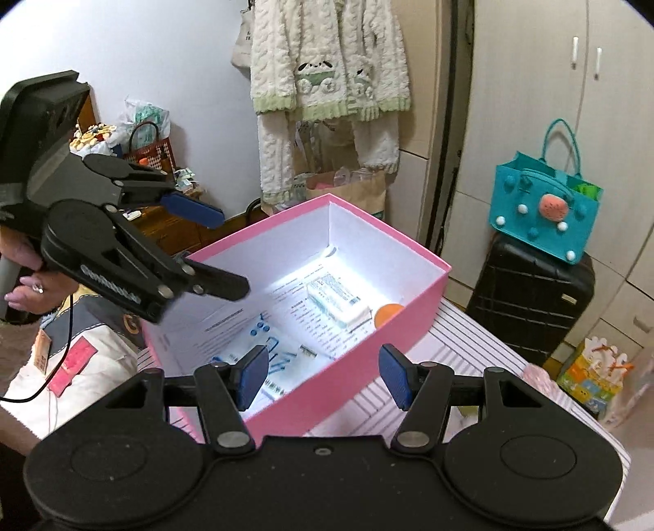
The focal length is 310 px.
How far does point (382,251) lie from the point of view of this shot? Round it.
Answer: around 0.37 meters
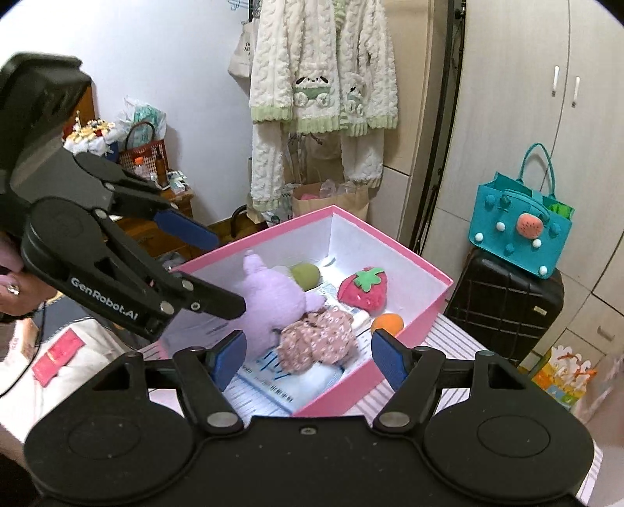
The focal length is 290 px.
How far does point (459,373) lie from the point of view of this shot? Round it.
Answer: around 0.09 meters
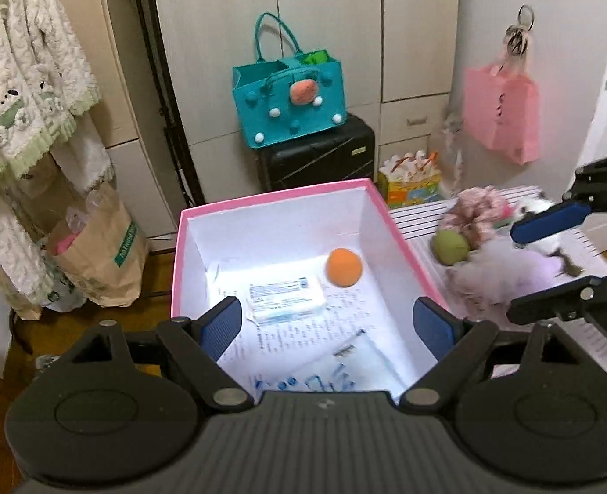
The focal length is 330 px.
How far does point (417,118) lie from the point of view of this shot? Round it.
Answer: around 1.17 meters
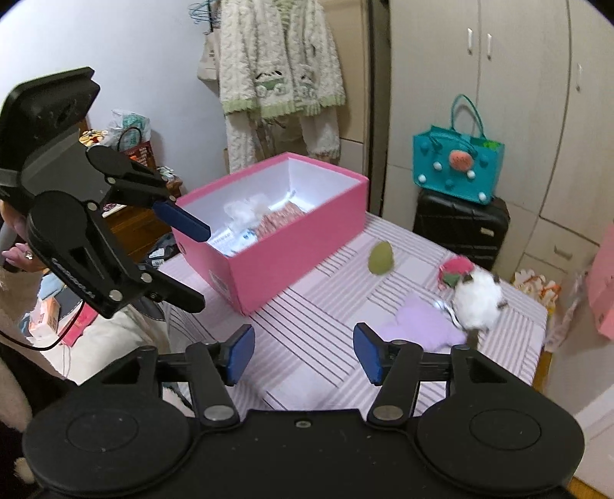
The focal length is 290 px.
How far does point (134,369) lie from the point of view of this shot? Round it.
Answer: around 0.08 meters
